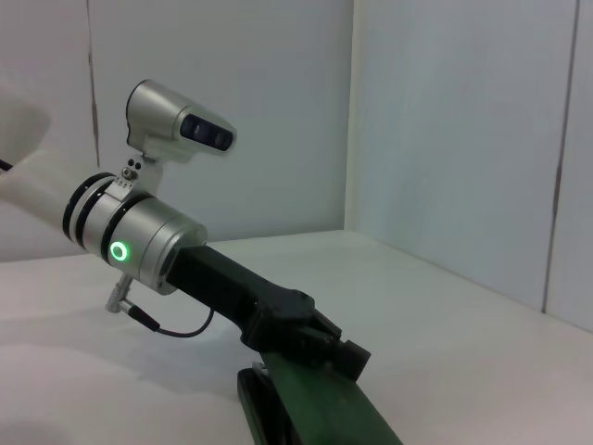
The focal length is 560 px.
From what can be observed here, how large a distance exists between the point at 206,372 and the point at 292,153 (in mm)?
467

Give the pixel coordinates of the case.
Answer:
(324, 407)

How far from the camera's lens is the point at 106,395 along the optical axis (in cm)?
42.5

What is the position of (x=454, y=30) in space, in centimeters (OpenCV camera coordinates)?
(17.7, -22.7, 66.2)

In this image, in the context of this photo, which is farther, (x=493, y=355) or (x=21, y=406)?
(x=493, y=355)

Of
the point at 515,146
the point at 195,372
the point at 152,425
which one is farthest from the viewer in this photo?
the point at 515,146

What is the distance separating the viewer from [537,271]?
60.2cm

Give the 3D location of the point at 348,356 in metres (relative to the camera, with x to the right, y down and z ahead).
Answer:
(0.030, 0.086, 0.364)

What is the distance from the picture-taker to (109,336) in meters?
0.525

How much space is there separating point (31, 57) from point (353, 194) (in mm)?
492

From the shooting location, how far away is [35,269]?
2.298 ft

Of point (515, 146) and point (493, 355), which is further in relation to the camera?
point (515, 146)

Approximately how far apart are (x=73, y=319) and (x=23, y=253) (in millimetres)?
228

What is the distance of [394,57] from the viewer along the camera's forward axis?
76.6 centimetres

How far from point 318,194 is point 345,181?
0.052m

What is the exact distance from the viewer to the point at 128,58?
71.7cm

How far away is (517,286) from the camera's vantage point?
2.072 ft

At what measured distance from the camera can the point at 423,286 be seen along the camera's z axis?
683mm
